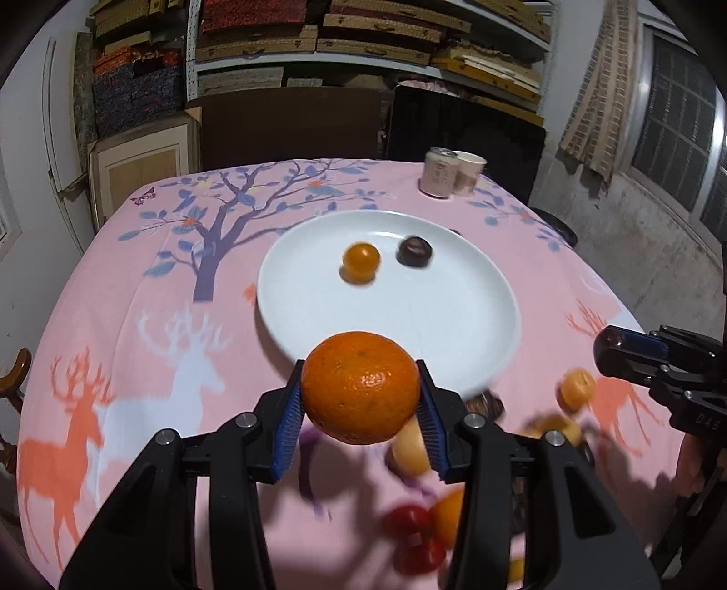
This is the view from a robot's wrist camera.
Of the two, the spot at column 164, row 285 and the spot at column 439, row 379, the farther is the spot at column 164, row 285.
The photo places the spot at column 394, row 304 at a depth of 27.8 cm.
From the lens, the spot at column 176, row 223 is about 35.1 cm away.
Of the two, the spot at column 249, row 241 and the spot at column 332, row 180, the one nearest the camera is the spot at column 249, row 241.
